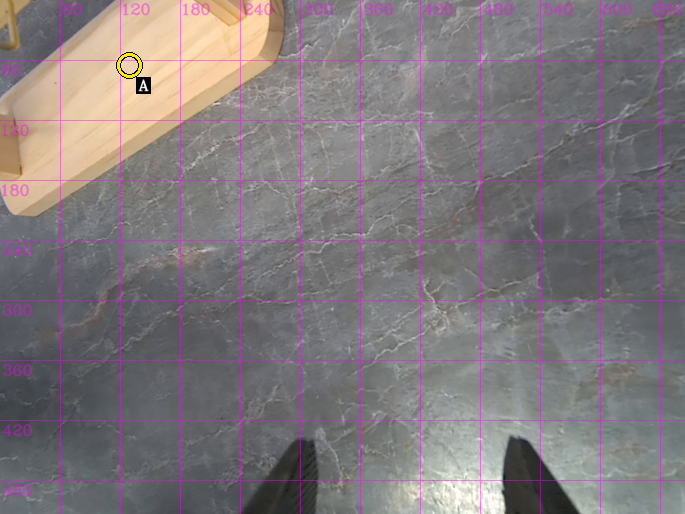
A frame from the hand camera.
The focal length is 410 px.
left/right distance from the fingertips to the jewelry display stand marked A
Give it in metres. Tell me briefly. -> 0.171m to the left, roughly.
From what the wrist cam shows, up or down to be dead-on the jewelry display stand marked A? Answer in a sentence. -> Head up to aim at the jewelry display stand marked A.
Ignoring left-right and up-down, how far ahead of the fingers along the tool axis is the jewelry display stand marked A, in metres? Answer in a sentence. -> It's 0.205m.
